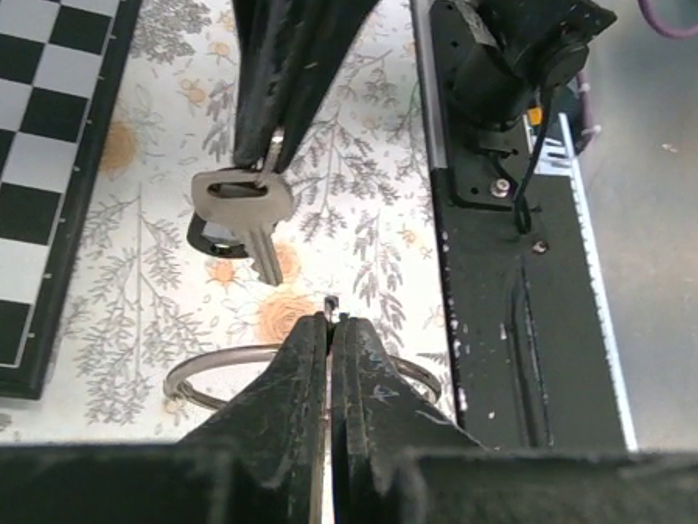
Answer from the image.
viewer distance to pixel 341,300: 17.5 inches
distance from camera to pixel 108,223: 16.5 inches
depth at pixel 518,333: 18.5 inches
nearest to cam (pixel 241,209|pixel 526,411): pixel 241,209
